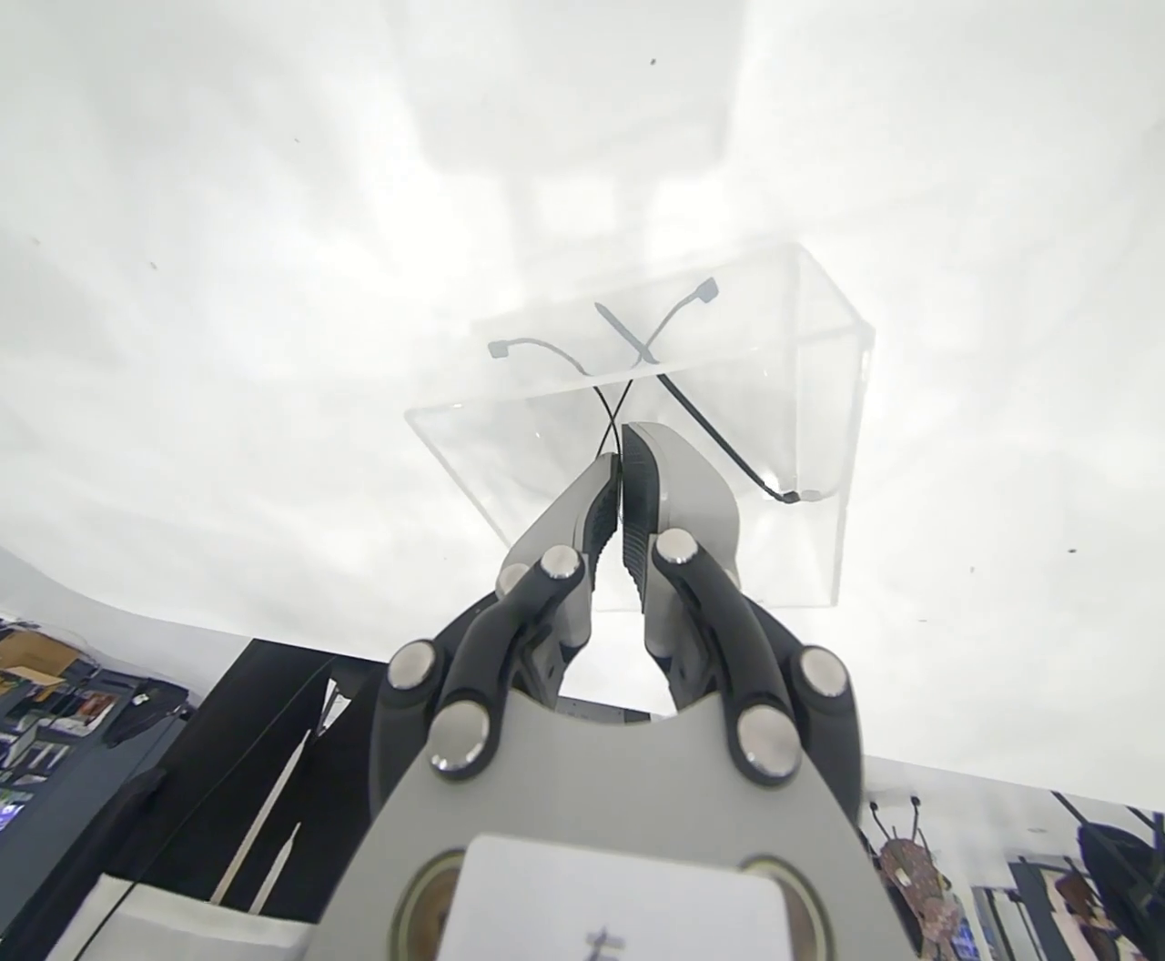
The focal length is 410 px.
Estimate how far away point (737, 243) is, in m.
0.096
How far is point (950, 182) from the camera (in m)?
0.084
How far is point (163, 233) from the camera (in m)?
0.110
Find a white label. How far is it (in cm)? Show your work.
Location: (528, 899)
Edges: (454, 898), (782, 898)
Apparent size = 782 - 454 = 328 px
Physical size ≈ 3.6 cm
Distance from the camera = focal length × physical size / apparent size = 410 × 3.6 / 328 = 4.5 cm
